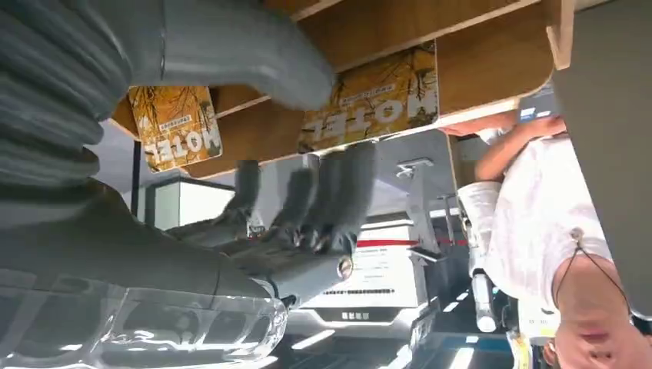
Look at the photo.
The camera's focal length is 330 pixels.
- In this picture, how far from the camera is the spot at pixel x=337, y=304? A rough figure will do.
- 691 cm.
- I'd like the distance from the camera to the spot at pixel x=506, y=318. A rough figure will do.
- 167 cm.
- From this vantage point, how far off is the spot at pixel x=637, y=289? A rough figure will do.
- 18 cm.
